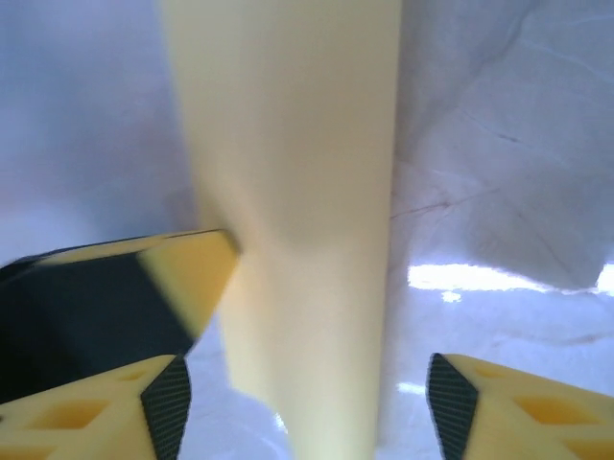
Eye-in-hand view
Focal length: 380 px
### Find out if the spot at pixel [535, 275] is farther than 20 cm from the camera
no

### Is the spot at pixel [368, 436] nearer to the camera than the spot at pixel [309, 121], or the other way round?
spot at pixel [309, 121]

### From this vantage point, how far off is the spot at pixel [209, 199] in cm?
15.3

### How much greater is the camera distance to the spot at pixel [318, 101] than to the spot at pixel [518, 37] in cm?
2.9

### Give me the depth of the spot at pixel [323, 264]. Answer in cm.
13.9

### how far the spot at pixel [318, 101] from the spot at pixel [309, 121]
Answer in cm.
0.7

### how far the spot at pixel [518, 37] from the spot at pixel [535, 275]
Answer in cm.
6.1

